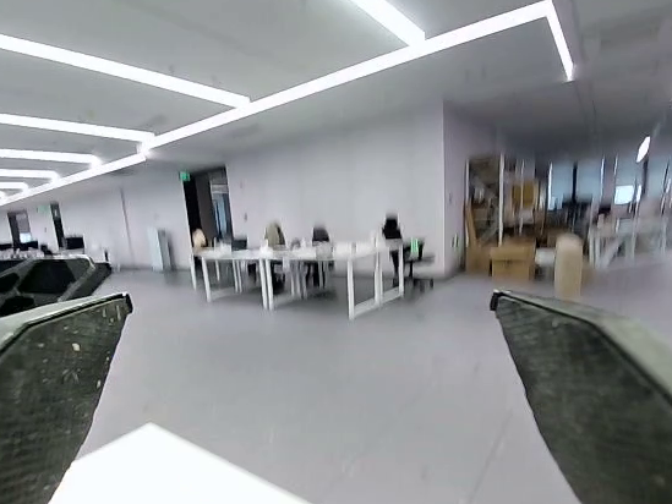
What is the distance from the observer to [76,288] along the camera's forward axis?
0.13 m

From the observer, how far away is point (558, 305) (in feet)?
0.26

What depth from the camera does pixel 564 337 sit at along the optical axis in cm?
7.3

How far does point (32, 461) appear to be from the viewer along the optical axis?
6.0 cm

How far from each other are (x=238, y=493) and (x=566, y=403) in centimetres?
57.1

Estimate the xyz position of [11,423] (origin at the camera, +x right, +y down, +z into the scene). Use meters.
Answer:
(-0.053, 0.028, 0.056)

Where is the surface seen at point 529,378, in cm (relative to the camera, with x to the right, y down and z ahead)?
(4.3, 2.9, 8.5)

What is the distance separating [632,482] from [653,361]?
1.8 cm

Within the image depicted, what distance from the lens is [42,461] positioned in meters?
0.06

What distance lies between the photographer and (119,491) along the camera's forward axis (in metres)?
0.52

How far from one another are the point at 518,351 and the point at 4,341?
0.10 meters

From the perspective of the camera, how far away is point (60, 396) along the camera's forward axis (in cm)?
6.8

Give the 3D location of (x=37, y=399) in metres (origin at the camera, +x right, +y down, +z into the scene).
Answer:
(-0.053, 0.026, 0.062)

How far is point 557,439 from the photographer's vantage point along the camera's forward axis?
75mm

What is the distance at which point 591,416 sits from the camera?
0.07m
